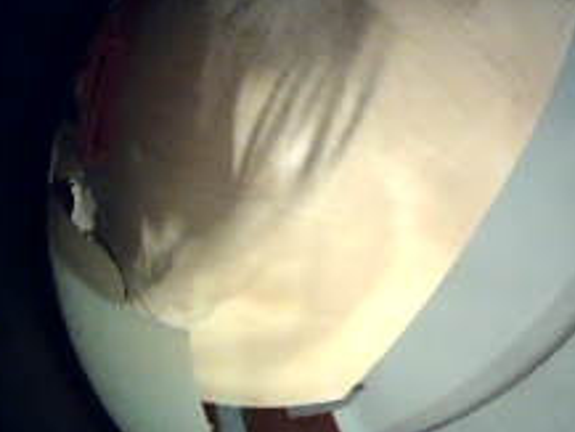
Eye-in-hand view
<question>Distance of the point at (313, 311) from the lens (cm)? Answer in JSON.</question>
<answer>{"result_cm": 12.6}</answer>
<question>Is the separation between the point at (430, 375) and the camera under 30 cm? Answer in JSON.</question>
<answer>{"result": false}</answer>
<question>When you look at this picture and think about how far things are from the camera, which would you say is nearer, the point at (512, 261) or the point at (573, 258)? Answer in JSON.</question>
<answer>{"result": "point at (573, 258)"}</answer>
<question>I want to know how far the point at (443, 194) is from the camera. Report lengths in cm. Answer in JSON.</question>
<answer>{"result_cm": 8.4}</answer>
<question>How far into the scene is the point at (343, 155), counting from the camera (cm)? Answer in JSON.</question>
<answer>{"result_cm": 7.8}</answer>
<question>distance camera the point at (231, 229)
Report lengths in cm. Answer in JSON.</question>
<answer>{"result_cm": 9.5}</answer>
